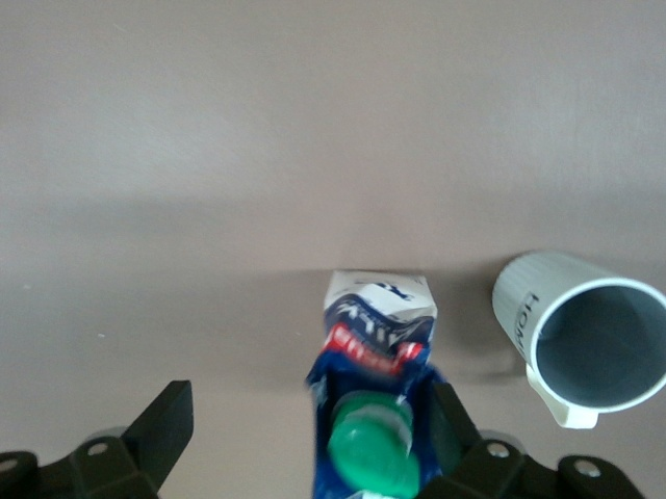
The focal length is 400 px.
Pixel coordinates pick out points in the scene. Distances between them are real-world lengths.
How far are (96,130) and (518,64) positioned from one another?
1.108 feet

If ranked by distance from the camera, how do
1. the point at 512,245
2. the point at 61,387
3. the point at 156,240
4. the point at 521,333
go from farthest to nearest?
the point at 61,387 → the point at 156,240 → the point at 512,245 → the point at 521,333

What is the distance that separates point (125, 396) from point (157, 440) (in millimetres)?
314

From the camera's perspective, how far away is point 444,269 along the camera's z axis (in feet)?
1.072

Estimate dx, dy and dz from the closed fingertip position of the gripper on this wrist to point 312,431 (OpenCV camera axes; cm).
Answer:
(-1.1, 10.2, 20.7)

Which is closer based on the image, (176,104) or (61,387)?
(176,104)

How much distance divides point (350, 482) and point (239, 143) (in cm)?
25.9

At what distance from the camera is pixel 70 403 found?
39.5 cm

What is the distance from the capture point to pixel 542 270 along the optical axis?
0.886ft

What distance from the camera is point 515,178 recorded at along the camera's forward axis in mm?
306

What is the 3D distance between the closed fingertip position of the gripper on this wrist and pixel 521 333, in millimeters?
152

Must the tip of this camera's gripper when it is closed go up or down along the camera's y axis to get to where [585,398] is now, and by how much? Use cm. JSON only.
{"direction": "down", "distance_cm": 2.7}

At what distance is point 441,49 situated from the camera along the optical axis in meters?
0.294

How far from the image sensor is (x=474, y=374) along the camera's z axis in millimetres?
342

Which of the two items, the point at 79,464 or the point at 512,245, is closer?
the point at 79,464

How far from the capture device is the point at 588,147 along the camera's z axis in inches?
11.66

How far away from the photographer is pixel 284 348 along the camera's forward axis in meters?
0.356

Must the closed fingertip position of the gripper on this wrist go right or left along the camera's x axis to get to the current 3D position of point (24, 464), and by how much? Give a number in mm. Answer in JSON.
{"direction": "left", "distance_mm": 65}

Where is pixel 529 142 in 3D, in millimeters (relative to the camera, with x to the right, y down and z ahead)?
(144, -83, 300)

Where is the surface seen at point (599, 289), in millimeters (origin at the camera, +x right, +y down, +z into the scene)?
(190, 26, 288)

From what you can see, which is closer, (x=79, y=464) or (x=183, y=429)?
(x=79, y=464)

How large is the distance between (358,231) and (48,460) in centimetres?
39.8

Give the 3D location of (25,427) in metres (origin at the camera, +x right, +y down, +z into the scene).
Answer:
(-0.315, 0.177, 0.406)

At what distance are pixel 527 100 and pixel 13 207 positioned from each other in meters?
0.440

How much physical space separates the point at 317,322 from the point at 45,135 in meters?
0.282

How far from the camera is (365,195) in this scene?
1.054 ft

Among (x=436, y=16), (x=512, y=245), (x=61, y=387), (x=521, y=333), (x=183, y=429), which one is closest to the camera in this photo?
(x=183, y=429)
